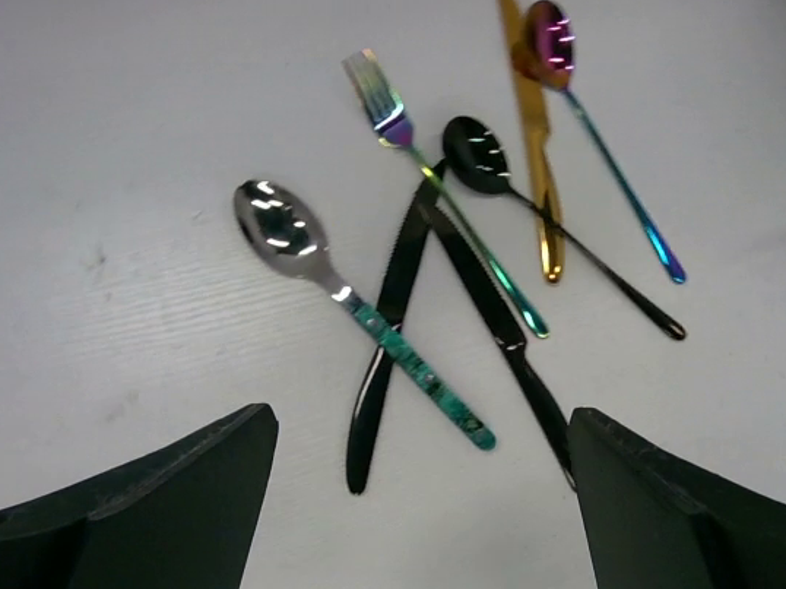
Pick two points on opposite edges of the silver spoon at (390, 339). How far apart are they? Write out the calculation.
True span: about 20.9 cm
Opposite edges: (238, 187), (495, 444)
Span in the image = sqrt((495 - 238)^2 + (444 - 187)^2) = 363 px
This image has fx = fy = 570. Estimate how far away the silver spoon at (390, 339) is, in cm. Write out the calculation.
Distance = focal length * true span / span in the image = 570 * 20.9 / 363 = 32.8 cm
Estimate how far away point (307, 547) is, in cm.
33.0
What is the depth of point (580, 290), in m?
0.38
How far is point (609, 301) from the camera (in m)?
0.38
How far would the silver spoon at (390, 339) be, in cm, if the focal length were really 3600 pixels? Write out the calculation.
Distance = focal length * true span / span in the image = 3600 * 20.9 / 363 = 207.3 cm
